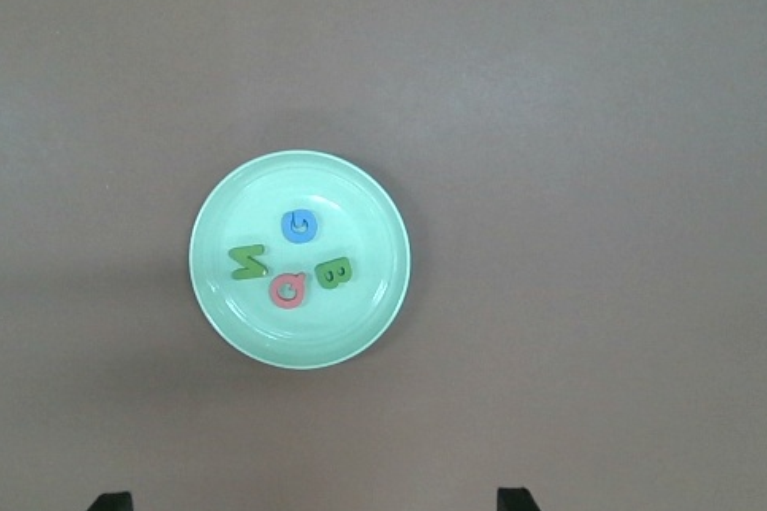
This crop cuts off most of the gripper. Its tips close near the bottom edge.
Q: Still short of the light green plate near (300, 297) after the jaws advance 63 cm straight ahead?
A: Nope.
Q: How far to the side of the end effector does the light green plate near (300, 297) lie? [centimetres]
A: 3.7 cm left.
